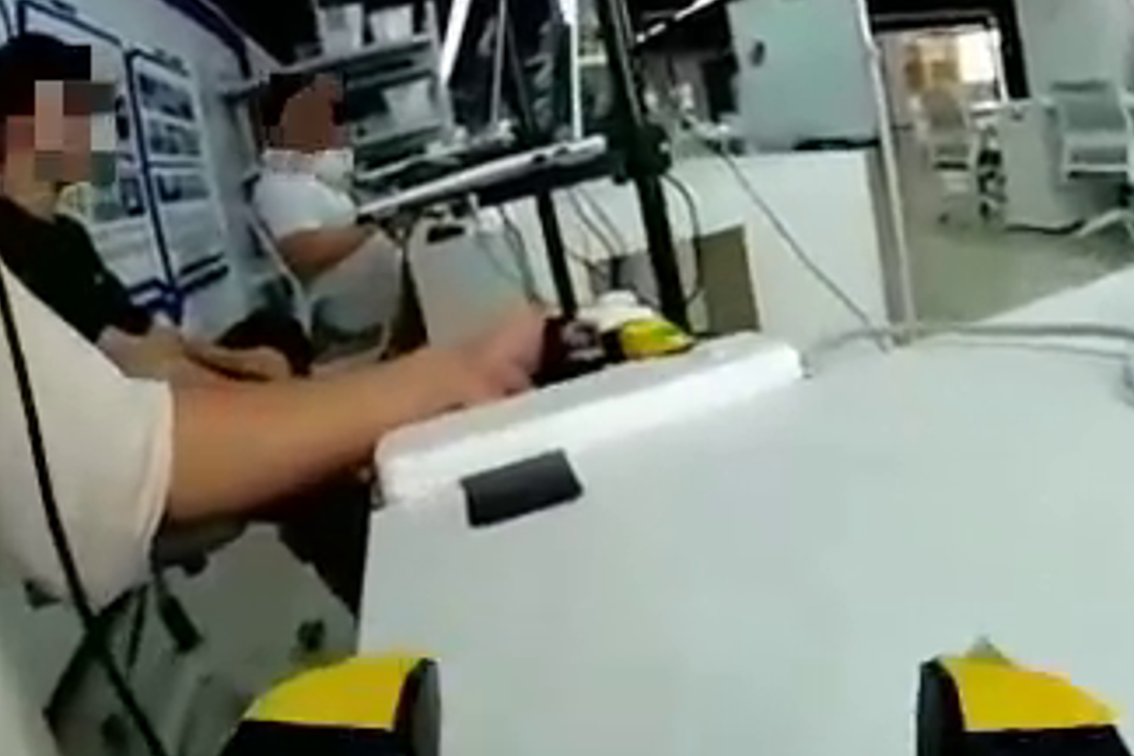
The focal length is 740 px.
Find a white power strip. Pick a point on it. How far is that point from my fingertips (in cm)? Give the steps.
Where the fingertips would meet: at (737, 634), depth ≈ 12.8 cm
White power strip: at (628, 400), depth ≈ 36.4 cm
Forward = object depth - fingertip depth = 36.4 - 12.8 = 23.6 cm
Right of the fingertips ≈ -3.5 cm
Down from the fingertips ≈ -2.2 cm
Distance = sqrt(forward^2 + right^2 + down^2) = sqrt(23.6^2 + (-3.5)^2 + (-2.2)^2) = 24.0 cm
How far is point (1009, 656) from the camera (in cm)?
16.3
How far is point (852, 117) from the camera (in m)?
2.233
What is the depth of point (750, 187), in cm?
183.8
